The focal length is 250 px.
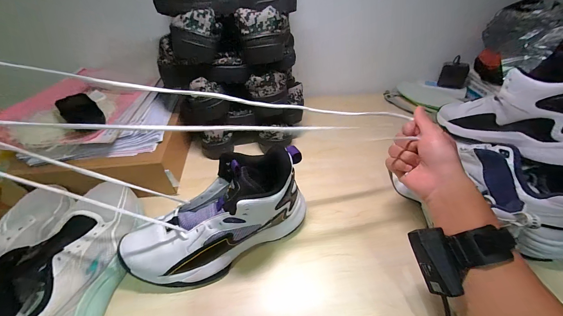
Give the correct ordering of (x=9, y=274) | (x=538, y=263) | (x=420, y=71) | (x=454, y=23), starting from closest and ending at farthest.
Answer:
(x=9, y=274) < (x=538, y=263) < (x=454, y=23) < (x=420, y=71)

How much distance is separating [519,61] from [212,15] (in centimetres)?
71.6

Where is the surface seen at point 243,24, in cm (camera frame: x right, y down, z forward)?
(-5.9, -21.0, 38.6)

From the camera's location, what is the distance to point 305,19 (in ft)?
2.246

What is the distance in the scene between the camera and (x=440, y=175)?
313 mm

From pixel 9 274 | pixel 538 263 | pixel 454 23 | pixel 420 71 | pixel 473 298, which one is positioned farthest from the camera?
pixel 420 71

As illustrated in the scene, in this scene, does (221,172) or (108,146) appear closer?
(221,172)

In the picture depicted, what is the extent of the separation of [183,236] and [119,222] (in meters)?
0.123

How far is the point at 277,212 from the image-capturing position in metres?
0.344

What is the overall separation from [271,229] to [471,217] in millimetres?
251

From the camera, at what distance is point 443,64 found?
2.280 feet

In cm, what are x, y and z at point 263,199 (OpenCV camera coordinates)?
(-2.2, 5.2, 31.0)

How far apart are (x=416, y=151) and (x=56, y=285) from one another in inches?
18.33

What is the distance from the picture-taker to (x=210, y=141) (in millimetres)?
510

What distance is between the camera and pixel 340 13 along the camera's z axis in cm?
66.6

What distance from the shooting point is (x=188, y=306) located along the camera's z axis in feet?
1.072

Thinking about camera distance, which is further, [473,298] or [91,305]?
[91,305]

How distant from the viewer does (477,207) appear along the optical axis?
283 mm

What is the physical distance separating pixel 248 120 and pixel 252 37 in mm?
167

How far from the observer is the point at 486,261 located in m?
0.256

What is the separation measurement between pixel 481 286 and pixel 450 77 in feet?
2.092

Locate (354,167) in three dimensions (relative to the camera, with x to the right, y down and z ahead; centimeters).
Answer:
(15.2, 2.0, 51.1)
